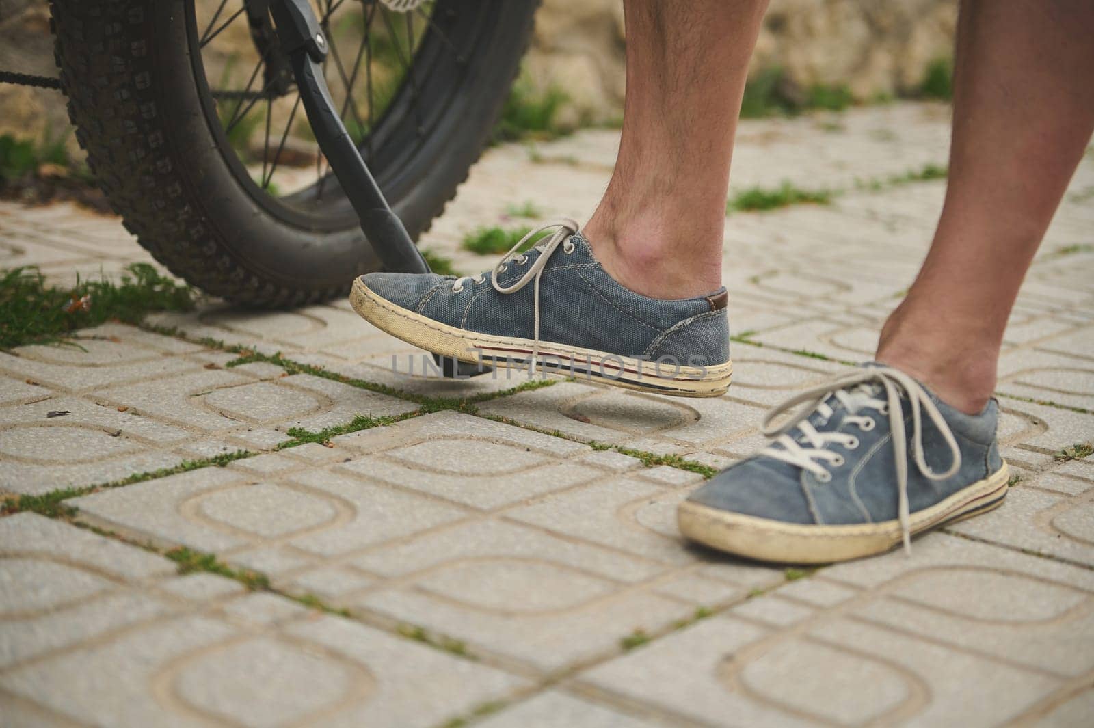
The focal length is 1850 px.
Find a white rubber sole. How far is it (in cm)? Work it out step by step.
Location: (546, 354)
Opposite edges: (353, 305), (723, 390)
Apparent size = √((723 − 353)² + (390 − 305)²) = 380 px
Real size ≈ 28.6 cm
Depth = focal length × real size ÷ apparent size = 1850 × 28.6 ÷ 380 = 139.2 cm
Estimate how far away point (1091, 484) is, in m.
1.31
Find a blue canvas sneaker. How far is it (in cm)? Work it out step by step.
Location: (557, 318)
Opposite edges: (353, 288), (727, 344)
Apparent size = √((727 − 353)² + (344 − 288)²) = 378 px
Real size ≈ 28.4 cm
Depth = focal length × real size ÷ apparent size = 1850 × 28.4 ÷ 378 = 139.0 cm
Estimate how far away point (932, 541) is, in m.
1.21
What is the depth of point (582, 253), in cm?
139.4
